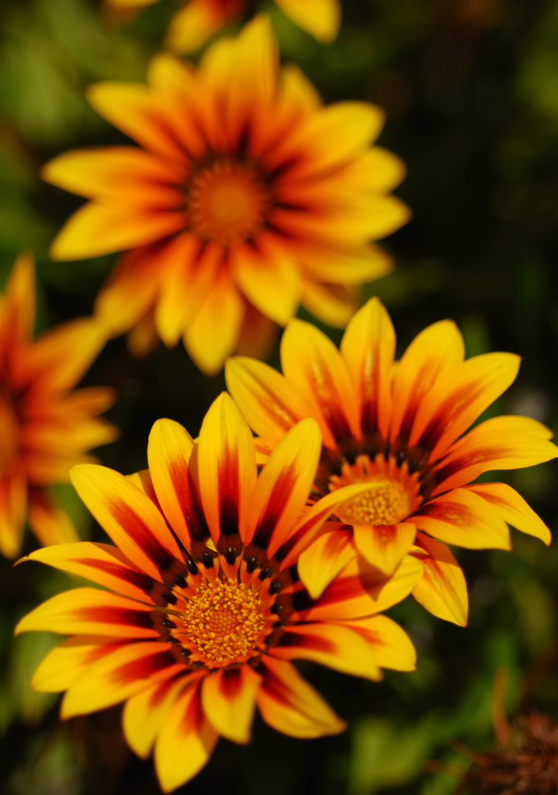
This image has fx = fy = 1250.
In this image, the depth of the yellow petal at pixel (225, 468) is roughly 9in.
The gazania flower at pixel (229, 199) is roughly 3in across.
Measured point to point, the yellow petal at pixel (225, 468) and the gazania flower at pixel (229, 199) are 4in apart.
